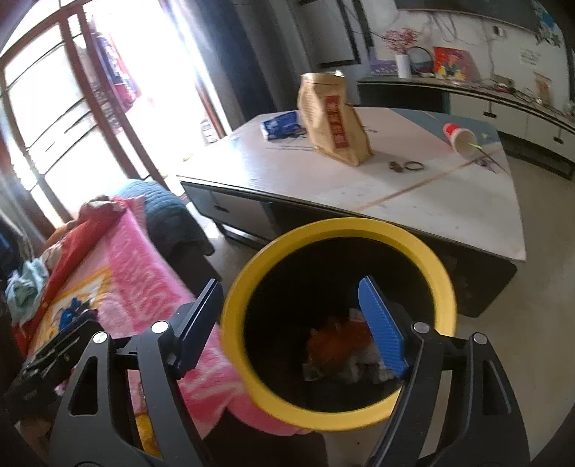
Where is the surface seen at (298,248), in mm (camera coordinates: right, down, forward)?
(16, 22, 326)

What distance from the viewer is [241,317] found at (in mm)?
266

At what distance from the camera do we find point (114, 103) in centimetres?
106.0

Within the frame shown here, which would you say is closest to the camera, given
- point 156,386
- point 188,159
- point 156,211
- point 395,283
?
point 156,386

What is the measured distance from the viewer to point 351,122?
48.9 centimetres

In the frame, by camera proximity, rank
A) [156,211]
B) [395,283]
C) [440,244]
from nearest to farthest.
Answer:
1. [395,283]
2. [440,244]
3. [156,211]

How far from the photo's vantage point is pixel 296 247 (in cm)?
32.5

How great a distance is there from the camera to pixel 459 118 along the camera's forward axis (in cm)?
59.8

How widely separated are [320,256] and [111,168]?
5.684ft

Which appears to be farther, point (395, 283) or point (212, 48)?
point (212, 48)

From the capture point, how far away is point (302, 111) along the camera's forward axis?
583 mm

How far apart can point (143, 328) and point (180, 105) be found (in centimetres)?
264.7

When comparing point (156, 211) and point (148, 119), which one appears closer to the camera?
point (156, 211)

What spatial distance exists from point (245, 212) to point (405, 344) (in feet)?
2.466

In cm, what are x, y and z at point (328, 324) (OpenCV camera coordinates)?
(8.4, 18.7, 42.9)

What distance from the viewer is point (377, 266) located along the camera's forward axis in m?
0.312

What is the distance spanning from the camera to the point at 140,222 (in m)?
0.628

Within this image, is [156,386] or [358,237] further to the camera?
[358,237]

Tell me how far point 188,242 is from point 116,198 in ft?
1.037

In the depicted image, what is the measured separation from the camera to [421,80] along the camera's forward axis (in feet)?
3.648

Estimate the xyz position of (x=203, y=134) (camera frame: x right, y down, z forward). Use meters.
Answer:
(-1.131, -1.327, 2.657)

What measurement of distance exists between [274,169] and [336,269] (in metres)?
0.426

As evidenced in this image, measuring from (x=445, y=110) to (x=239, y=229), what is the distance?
1531 mm
